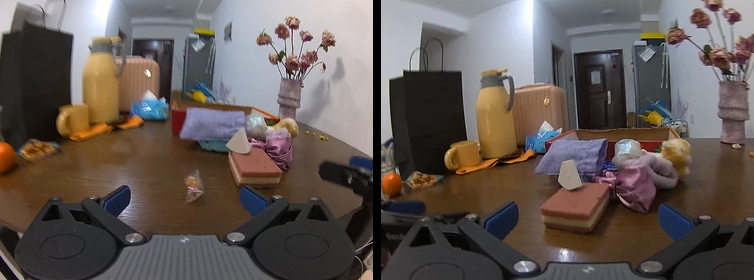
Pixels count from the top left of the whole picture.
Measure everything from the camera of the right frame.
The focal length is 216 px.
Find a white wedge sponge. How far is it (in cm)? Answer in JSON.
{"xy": [570, 174], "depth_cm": 32.1}
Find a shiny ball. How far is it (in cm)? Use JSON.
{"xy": [625, 148], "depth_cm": 39.5}
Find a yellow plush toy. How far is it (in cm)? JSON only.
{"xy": [677, 154], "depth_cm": 34.7}
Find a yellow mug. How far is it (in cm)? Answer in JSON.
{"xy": [462, 154], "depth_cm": 56.6}
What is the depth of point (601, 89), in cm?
489.0
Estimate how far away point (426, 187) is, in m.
0.431
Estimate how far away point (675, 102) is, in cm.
272.9
